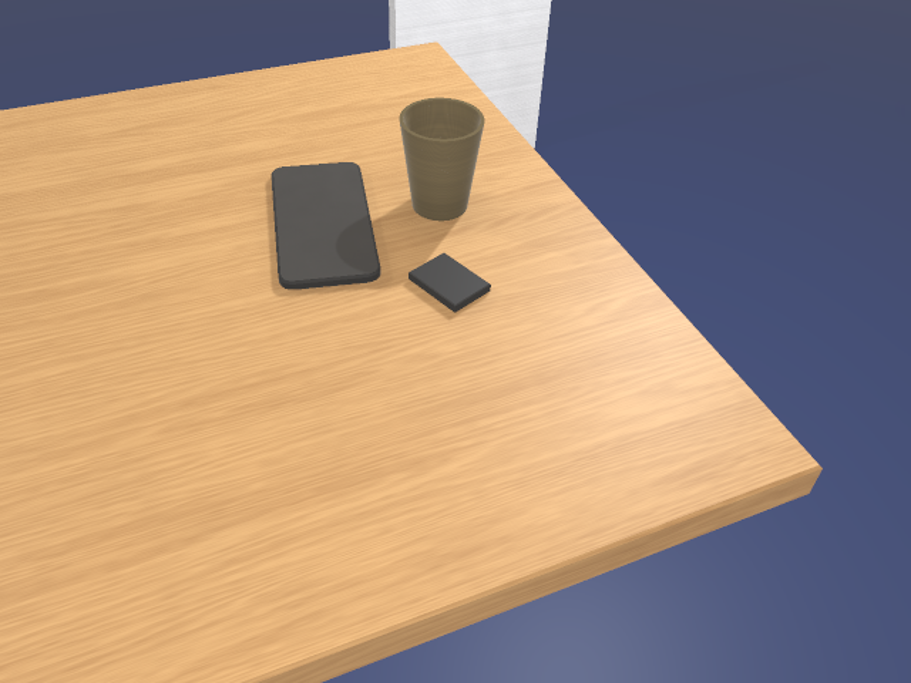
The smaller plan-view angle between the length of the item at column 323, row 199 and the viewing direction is 13 deg.
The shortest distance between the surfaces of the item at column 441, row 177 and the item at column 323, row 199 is 3.6 cm.
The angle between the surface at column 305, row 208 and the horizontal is 0 deg.
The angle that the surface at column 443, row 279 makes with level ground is 0 deg.
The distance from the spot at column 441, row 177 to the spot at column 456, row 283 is 9.1 cm.
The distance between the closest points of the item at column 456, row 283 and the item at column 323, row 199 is 2.1 cm.
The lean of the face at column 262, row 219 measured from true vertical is 90 deg.
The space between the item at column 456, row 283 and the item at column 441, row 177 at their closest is 4.9 cm.
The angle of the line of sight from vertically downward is 46 deg.
